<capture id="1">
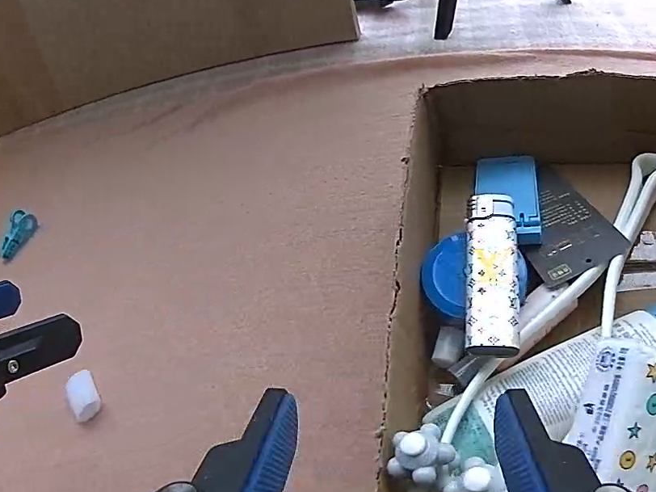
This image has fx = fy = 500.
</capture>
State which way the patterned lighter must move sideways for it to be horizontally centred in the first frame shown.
left

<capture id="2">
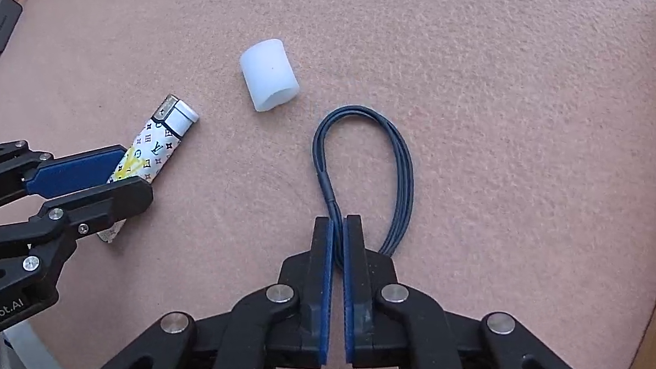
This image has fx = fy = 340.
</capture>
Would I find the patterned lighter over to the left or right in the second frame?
left

